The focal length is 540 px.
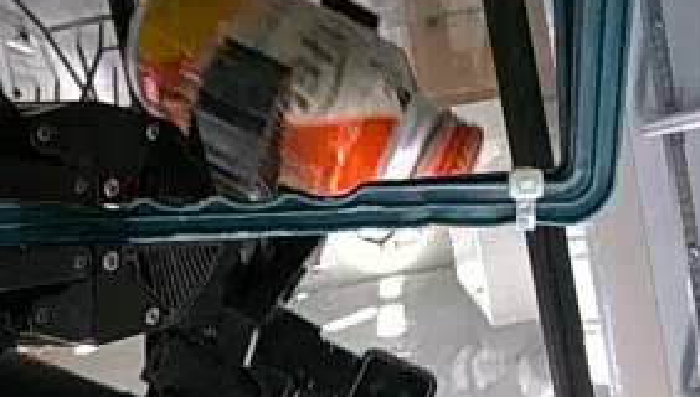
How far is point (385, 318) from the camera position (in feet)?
2.383

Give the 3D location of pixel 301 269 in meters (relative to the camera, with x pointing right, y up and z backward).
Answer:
(-0.024, -0.036, -0.276)

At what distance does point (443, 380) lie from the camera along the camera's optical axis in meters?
0.709

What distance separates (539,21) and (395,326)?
1.412 feet

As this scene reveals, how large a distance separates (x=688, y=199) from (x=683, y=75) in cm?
12.4

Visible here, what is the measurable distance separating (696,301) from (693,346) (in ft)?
0.157

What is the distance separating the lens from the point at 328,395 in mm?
294

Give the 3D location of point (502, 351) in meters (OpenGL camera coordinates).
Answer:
(0.202, -0.202, -0.689)

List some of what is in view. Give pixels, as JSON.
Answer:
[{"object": "bottle", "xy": [346, 83]}]

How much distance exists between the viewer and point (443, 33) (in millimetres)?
748

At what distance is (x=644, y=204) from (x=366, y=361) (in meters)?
0.375

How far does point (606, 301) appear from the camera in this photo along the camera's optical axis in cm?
53.6

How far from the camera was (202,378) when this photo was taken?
0.341 meters

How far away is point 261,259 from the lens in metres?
0.268

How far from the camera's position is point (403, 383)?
0.302 meters
